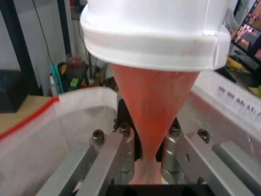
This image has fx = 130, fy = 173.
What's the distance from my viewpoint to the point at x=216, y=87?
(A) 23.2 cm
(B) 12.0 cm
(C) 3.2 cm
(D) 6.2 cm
(A) 23.2 cm
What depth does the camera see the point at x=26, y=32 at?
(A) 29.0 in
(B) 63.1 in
(A) 29.0 in
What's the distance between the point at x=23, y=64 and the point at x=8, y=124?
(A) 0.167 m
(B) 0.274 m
(B) 0.274 m
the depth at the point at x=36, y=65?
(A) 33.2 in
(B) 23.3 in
(A) 33.2 in
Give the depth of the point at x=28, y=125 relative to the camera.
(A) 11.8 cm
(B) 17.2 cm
(B) 17.2 cm
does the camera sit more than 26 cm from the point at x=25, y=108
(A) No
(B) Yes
(B) Yes
